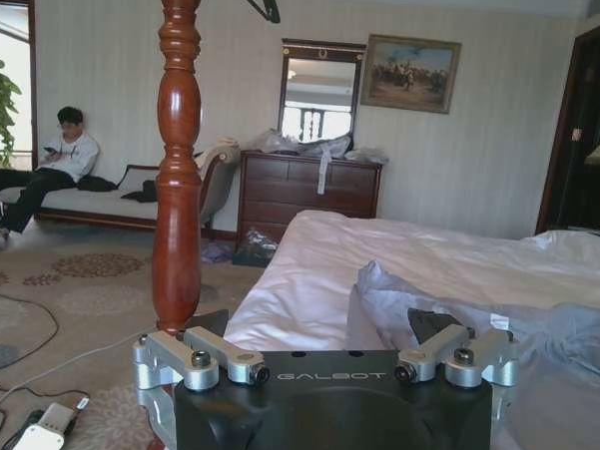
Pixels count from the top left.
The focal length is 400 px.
depth at the red wooden post @ <178, 162>: 0.74m
depth reading for the spot at <537, 34>: 3.44m
the spot at <291, 173> vs the spot at <20, 308> farther: the spot at <291, 173>
distance from camera to the spot at <534, 417>: 0.47m
3D dist the red wooden post @ <178, 162> to the spot at <78, 317>: 1.61m
camera depth of the spot at <78, 317>: 1.95m
